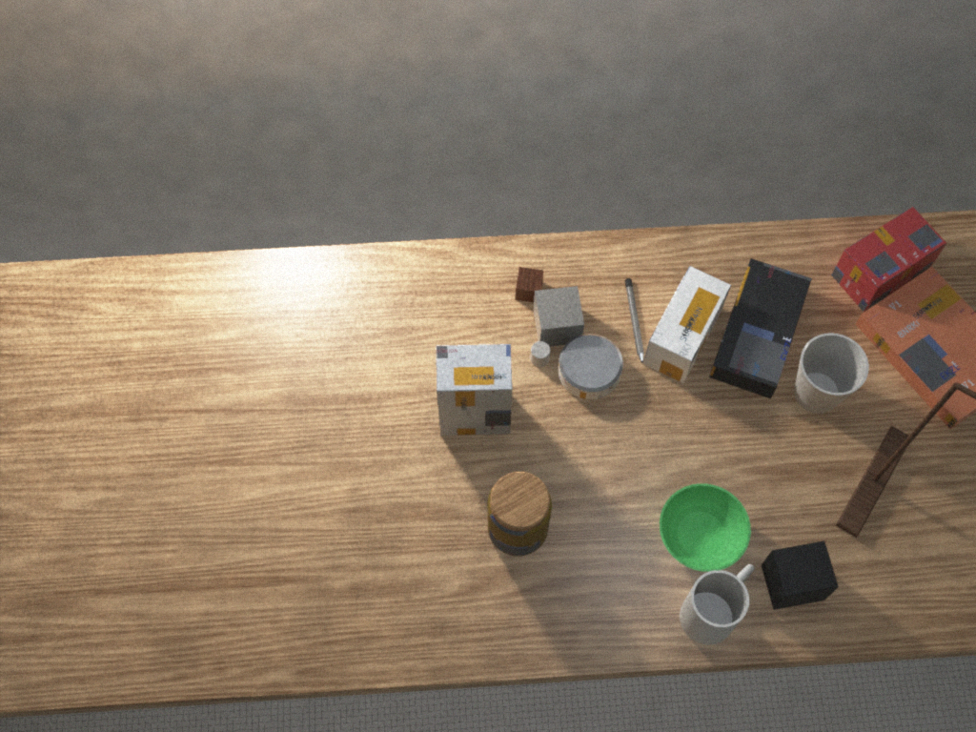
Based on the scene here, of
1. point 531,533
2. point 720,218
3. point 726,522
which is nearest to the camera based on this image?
point 531,533

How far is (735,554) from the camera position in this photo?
5.226 feet

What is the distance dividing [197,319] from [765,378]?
2.538 feet

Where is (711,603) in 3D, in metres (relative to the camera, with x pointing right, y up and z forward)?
(0.279, -0.297, 1.588)

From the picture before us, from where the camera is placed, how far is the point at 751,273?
1739mm

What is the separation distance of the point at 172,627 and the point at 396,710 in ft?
2.394

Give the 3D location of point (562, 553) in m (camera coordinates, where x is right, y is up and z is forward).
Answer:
(0.095, -0.238, 1.618)

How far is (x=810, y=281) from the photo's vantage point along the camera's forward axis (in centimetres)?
173.4

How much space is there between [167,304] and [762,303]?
81.7cm

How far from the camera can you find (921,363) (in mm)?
1694

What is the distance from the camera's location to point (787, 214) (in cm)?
230.8

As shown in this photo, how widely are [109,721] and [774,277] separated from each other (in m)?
1.364

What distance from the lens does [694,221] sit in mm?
2308

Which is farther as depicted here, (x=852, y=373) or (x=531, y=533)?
(x=852, y=373)

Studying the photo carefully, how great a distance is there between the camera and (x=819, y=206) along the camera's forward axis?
228.7 centimetres

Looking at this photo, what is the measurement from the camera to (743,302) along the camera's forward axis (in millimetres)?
1720

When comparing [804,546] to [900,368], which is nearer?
[804,546]
